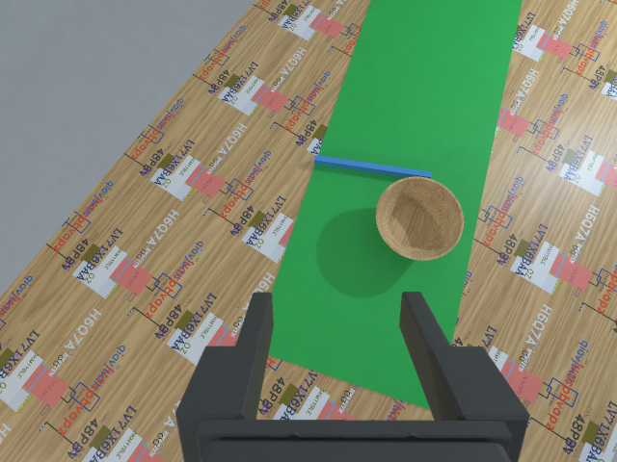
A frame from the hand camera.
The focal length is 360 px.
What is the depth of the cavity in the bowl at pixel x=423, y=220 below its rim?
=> approx. 43 mm
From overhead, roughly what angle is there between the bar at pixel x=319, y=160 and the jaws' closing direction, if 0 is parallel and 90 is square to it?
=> approx. 9°
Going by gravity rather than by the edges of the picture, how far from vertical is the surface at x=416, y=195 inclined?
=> approx. 32°
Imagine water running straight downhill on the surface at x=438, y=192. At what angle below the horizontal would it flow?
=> approx. 64°
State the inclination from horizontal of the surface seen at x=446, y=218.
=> approx. 60°
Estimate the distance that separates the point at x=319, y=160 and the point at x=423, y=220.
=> approx. 172 mm
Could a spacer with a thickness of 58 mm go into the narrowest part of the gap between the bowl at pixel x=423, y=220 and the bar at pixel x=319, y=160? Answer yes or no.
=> no
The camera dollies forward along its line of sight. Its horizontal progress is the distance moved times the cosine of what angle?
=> approx. 75°
